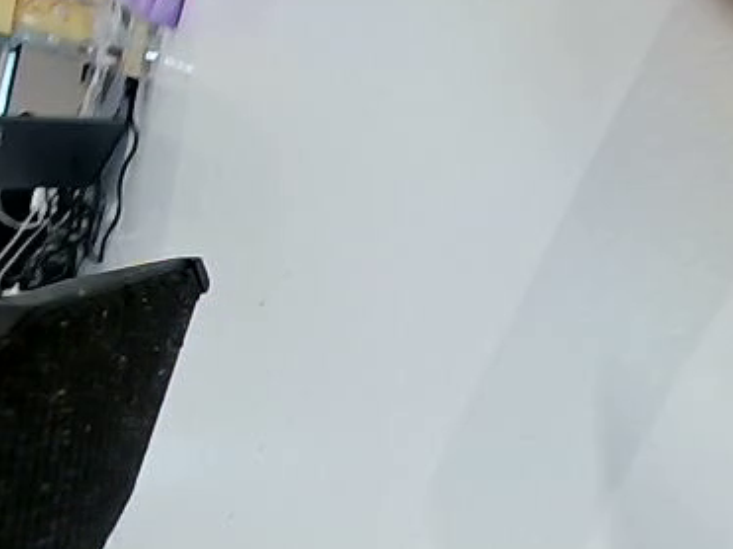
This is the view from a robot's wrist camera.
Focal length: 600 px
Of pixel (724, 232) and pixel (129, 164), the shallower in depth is pixel (724, 232).
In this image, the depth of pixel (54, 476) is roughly seven centimetres.
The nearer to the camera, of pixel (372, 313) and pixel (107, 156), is pixel (372, 313).
